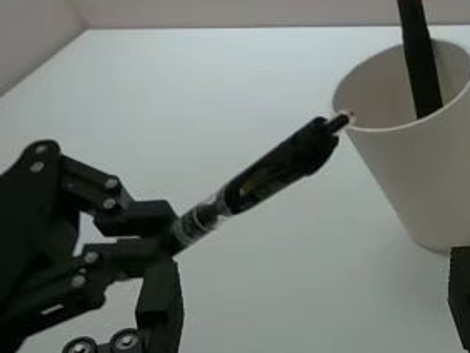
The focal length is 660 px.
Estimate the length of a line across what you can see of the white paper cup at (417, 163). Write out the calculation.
Real size ~ 12.4 cm
Opposite edges: (398, 45), (432, 249)
Size in pixels = sqrt((432 - 398)**2 + (249 - 45)**2) = 207 px
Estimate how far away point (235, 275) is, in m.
0.45
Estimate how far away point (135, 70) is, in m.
0.77
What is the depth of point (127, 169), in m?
0.61
